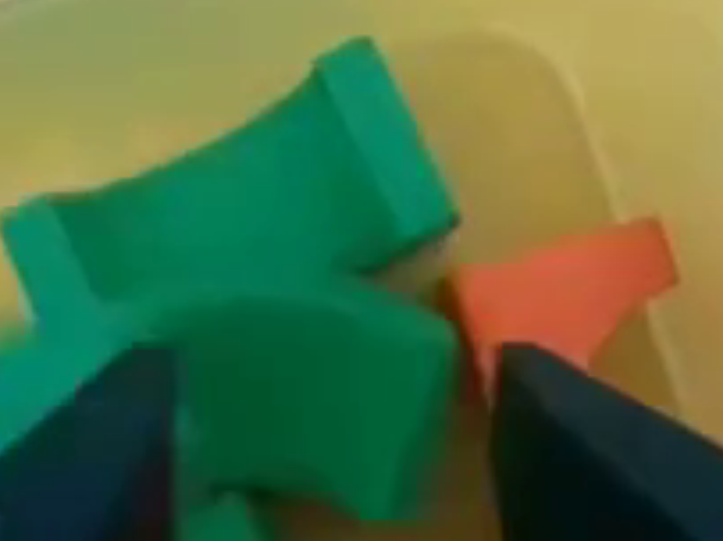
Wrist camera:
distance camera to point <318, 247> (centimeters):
14
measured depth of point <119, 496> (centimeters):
7
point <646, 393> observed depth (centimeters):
19
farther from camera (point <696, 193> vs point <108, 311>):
point <696, 193>
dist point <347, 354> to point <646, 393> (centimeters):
8
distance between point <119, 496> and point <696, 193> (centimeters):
14
